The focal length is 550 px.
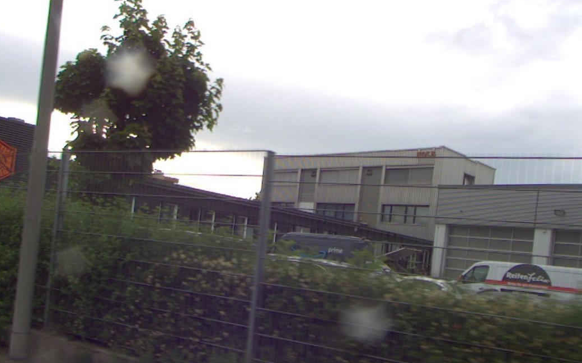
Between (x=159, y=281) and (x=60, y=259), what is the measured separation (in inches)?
53.5

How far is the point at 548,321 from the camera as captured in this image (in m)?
3.64

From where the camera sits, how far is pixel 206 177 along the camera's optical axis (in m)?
4.76

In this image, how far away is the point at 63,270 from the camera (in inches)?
217

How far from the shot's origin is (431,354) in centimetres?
377

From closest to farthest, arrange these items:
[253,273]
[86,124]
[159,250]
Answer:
[253,273] < [159,250] < [86,124]

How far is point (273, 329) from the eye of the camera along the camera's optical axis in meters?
4.39

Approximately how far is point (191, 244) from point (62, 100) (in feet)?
15.8

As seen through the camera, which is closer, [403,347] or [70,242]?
[403,347]

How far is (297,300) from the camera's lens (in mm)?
4241

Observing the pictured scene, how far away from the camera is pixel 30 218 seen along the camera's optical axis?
5.32m

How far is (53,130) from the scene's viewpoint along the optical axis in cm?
544

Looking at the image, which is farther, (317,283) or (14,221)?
(14,221)

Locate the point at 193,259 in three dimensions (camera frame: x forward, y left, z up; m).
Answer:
(4.99, 0.90, -0.69)

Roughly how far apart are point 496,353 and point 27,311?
431 centimetres

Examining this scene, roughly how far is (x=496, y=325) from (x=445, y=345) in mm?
375

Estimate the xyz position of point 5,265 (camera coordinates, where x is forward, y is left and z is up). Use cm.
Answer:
(580, 317, -88)

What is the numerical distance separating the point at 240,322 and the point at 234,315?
0.11 metres

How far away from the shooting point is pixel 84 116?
8.59m

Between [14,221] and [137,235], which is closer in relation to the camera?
[137,235]

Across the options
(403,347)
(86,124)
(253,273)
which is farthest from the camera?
(86,124)

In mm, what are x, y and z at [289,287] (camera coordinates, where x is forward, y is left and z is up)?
(4382, 15, -816)

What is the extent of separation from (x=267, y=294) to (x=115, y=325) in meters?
1.69
